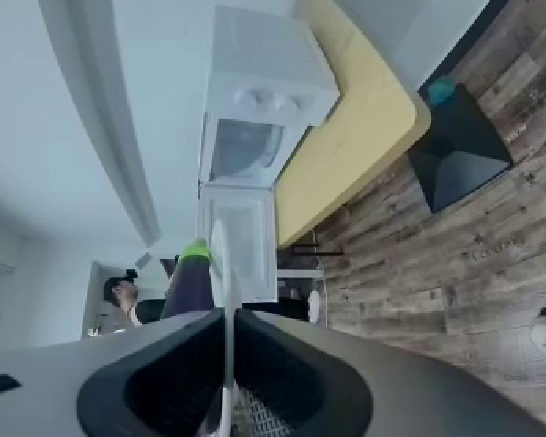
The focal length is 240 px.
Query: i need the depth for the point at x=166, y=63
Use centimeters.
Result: 72.0 cm
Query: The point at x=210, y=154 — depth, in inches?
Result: 23.4 in
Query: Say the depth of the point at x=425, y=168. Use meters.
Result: 0.980 m
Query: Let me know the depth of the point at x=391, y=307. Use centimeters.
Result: 121.7 cm
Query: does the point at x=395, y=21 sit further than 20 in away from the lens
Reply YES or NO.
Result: YES
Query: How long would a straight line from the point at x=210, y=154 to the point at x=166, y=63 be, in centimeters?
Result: 49.1 cm
